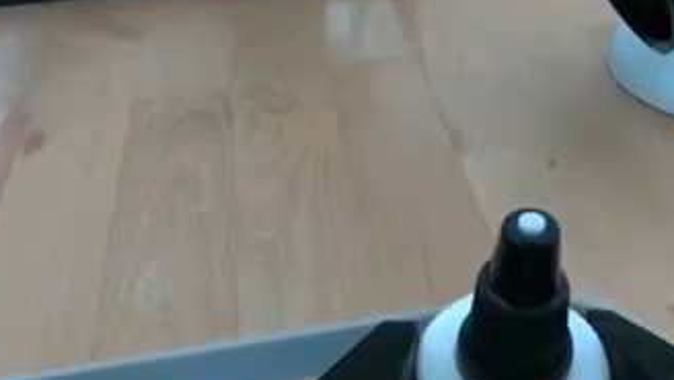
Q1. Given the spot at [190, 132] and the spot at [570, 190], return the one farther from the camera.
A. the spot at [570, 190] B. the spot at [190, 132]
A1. B. the spot at [190, 132]

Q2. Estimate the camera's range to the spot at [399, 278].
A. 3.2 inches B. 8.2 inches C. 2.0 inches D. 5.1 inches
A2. B. 8.2 inches

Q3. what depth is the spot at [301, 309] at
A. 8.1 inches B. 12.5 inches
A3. A. 8.1 inches

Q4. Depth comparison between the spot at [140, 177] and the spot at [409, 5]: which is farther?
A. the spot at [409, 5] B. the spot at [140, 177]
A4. A. the spot at [409, 5]

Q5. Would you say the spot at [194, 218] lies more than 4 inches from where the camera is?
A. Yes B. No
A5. A. Yes

